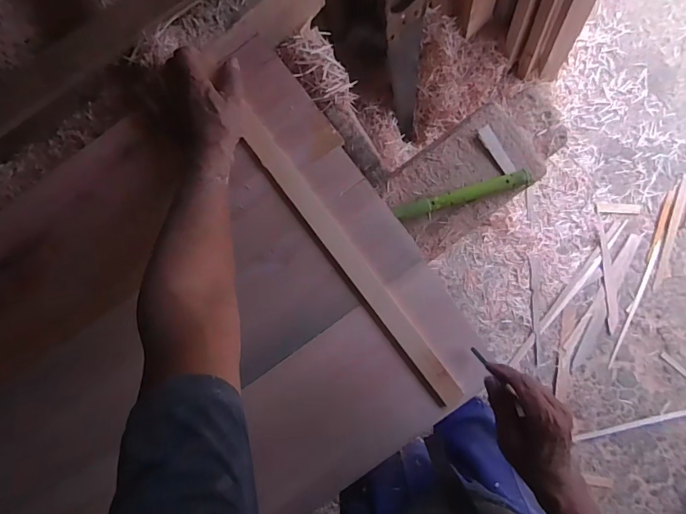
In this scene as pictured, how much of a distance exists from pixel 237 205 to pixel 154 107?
158 mm

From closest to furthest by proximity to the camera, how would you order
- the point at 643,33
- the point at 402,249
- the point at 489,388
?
the point at 489,388 < the point at 402,249 < the point at 643,33

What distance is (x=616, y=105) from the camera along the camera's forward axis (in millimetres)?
1274

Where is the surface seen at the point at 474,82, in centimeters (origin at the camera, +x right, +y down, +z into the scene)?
(36.5, -48.3, 113.2)

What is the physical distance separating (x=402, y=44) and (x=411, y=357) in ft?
2.49

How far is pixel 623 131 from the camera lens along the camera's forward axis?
4.193 feet

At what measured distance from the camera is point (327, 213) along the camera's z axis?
0.55 m

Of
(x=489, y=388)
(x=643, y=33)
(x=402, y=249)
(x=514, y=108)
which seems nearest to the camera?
(x=489, y=388)

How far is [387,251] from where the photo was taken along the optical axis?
552 mm

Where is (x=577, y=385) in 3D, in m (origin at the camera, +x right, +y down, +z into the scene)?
(0.754, 0.414, 1.313)

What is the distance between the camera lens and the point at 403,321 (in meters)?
0.55

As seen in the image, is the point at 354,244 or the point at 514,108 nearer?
the point at 354,244

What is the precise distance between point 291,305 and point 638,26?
145.1 centimetres

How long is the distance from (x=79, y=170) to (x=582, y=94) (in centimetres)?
137.7

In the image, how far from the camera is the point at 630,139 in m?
1.28

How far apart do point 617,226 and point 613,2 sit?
0.69m

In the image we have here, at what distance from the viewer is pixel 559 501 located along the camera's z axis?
16.09 inches

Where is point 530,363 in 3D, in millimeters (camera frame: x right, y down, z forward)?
(597, 338, 1298)

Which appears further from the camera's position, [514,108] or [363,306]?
[514,108]

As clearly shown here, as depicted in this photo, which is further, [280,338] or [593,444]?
[593,444]

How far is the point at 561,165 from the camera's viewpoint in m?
1.28

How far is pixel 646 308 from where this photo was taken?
4.278 feet

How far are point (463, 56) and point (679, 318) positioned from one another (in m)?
1.07
